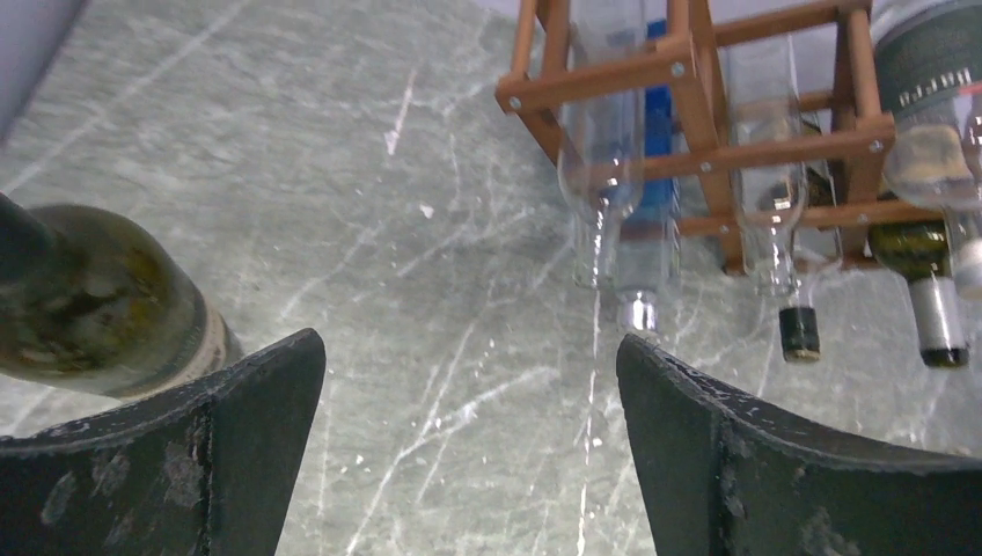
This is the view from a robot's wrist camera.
The way the wine rack at pixel (676,63) must go, vertically in the frame, to land at the bottle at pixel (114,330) is down.
Moving the bottle over to the label requires a horizontal shift in the frame to the right.
If the robot picked up the bottle, it would carry it to the wine rack at pixel (676,63) by moving it to the right in the frame.
